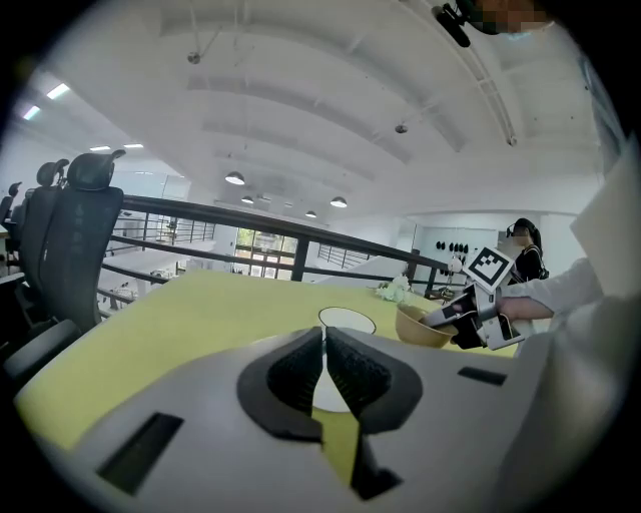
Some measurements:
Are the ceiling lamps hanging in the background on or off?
On
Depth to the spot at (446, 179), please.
roughly 2.52 metres
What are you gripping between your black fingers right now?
Nothing that I can see.
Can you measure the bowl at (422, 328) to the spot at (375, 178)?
roughly 5.27 metres
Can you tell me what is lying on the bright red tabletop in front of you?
The tabletop is yellow-green, not red.
